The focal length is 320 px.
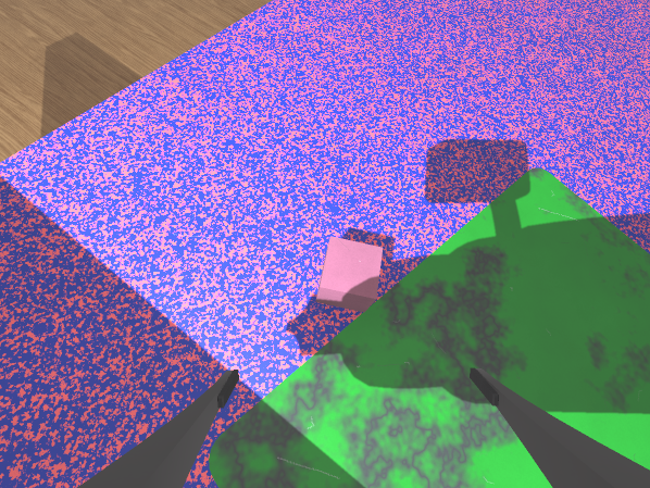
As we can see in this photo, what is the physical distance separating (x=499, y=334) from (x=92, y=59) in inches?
59.12

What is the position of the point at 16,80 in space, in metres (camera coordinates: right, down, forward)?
(-1.012, -0.536, 1.069)

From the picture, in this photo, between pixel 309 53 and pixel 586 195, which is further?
pixel 309 53

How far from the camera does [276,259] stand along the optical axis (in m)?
0.221

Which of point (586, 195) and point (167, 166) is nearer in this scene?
point (167, 166)

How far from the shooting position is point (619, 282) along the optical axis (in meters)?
0.239

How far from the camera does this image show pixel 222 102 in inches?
10.86

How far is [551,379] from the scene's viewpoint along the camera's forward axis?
0.204 metres

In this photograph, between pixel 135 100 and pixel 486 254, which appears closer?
pixel 486 254

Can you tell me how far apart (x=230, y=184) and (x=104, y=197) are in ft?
0.280

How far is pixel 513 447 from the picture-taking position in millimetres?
186

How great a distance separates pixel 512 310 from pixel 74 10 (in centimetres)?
176.9

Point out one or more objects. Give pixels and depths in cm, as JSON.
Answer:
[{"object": "cube", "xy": [350, 275], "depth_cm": 18.5}]

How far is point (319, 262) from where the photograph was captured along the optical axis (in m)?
0.223

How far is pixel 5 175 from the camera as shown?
0.745 ft

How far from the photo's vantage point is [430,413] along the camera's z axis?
0.189 m

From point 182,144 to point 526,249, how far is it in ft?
0.914

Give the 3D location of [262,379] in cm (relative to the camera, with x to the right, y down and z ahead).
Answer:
(-3.6, 7.9, 18.9)
